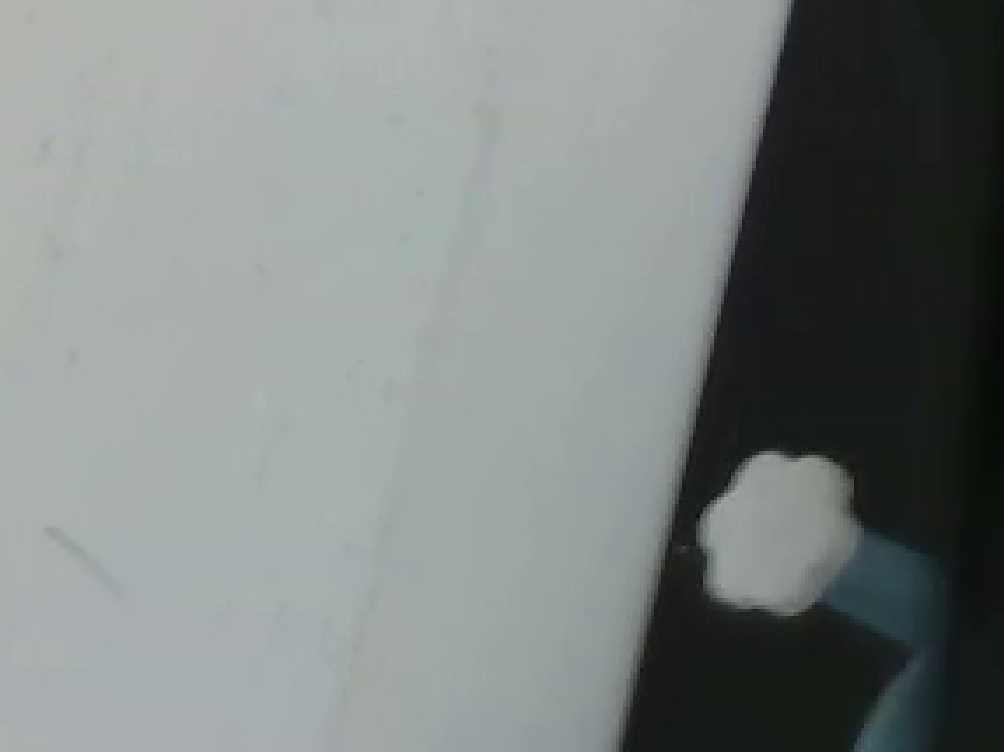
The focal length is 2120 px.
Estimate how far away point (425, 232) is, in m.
0.565
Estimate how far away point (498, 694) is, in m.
0.577
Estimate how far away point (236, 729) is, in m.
0.518
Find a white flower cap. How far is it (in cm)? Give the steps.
Location: (785, 533)
Opposite edges: (726, 599), (834, 466)
Span in the image = sqrt((834 - 726)^2 + (599 - 466)^2) = 171 px
True span ≈ 3.4 cm
Distance = focal length * true span / span in the image = 2120 * 3.4 / 171 = 42.2 cm
